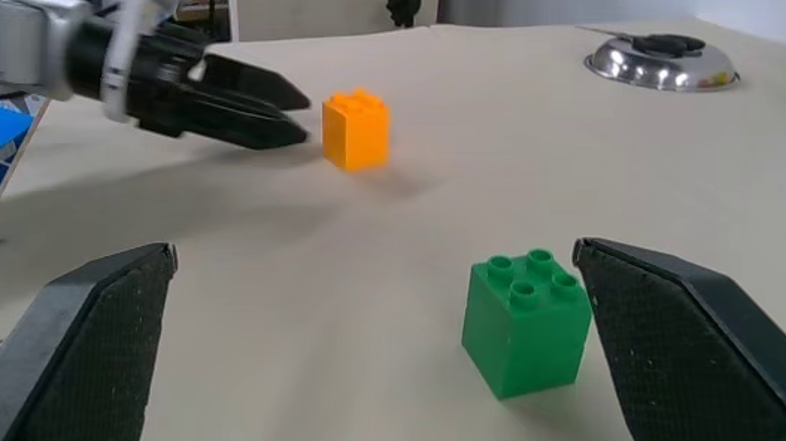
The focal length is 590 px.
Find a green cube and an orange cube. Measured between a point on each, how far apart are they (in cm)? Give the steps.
Green cube: pixel (527, 310), depth ≈ 19.7 cm
Orange cube: pixel (354, 118), depth ≈ 35.5 cm
Gap across the image ≈ 10.7 cm
Depth gap = 35.5 - 19.7 = 15.8 cm
Straight-line distance = √(gap across the image² + depth gap²) = √(10.7² + 15.8²) = 19.1 cm
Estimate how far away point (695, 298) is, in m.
0.072
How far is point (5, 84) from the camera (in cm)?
32.2
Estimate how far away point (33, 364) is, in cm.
6.2
